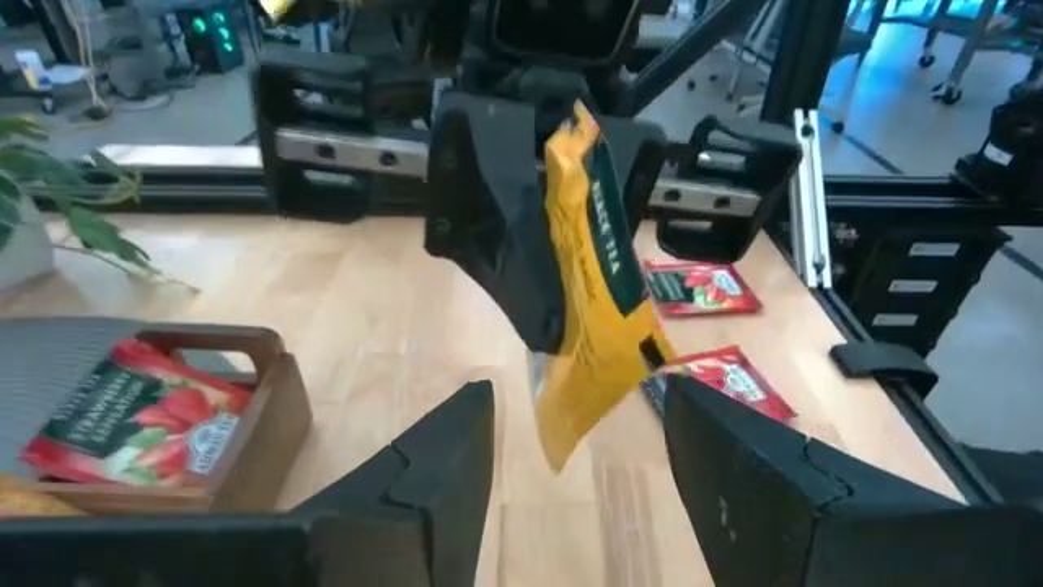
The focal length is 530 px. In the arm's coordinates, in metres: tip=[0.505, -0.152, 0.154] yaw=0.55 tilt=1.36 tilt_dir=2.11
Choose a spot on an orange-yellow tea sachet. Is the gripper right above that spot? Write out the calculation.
Orange-yellow tea sachet: at (590, 294)
Spot straight below the gripper: (575, 391)
Offset right in the picture ≈ 0.001 m
Offset up in the picture ≈ 0.003 m
Picture right, in the arm's axes = (cos(yaw), sin(yaw)) = (cos(0.55), sin(0.55)) = (0.853, 0.523)
Picture up, in the arm's axes = (-sin(yaw), cos(yaw)) = (-0.523, 0.853)
Move = offset right × picture right + offset up × picture up = 0.001 × (0.853, 0.523) + 0.003 × (-0.523, 0.853) = (-0.001, 0.003) m
New position = tip + move = (0.505, -0.152) + (-0.001, 0.003) = (0.504, -0.149) m
Length of the move = √((-0.001)² + 0.003²) = 0.003 m
Lined up (within 0.02 m)? 0.003 < 0.02, so yes
